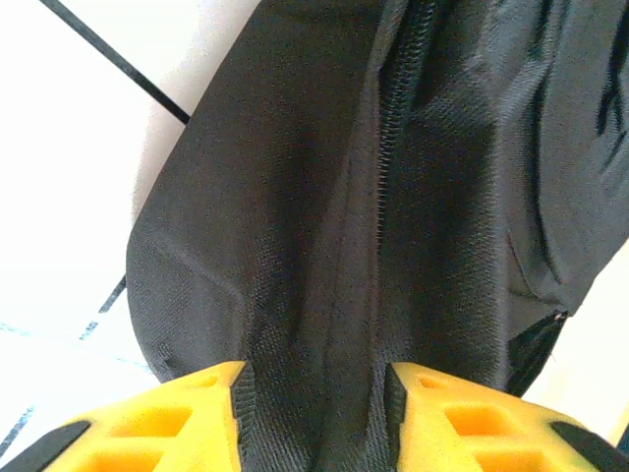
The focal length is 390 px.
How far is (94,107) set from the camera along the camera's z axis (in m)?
0.13

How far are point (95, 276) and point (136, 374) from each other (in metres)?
0.05

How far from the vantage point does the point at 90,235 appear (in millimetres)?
145

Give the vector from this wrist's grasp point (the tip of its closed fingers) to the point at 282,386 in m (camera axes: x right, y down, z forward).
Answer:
(-0.009, 0.003, 0.003)

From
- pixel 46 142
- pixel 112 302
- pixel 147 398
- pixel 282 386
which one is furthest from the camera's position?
pixel 112 302

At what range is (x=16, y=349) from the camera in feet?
0.47

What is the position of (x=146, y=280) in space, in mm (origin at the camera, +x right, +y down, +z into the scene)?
(-60, 15, 139)

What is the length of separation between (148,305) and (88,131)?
6.4cm

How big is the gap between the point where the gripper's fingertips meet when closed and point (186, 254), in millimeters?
64

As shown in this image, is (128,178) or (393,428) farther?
(128,178)

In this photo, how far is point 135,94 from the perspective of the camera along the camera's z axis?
13.9cm

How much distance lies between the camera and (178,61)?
0.14 metres

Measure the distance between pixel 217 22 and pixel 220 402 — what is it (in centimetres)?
13.8

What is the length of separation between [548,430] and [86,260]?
15.2 cm

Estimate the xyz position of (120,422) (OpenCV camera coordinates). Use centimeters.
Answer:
(-3.2, 3.1, 6.5)

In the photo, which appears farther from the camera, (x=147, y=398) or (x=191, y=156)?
(x=191, y=156)

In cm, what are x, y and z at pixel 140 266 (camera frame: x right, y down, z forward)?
(-6.3, 1.0, 14.1)

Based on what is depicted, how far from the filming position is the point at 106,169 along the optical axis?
0.14 meters

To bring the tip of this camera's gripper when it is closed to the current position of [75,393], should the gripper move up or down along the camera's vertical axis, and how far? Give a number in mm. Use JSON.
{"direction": "down", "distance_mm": 31}

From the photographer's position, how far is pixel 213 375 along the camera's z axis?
8.3 centimetres

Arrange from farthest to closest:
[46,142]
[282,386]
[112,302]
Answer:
[112,302] → [46,142] → [282,386]

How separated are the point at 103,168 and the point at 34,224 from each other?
0.097 feet

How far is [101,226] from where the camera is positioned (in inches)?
5.75

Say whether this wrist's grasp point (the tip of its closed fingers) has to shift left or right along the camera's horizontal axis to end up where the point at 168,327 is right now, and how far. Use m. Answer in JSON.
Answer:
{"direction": "left", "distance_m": 0.053}

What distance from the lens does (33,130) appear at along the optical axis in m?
0.12

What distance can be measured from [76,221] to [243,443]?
10.3cm

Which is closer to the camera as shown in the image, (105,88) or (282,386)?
(282,386)
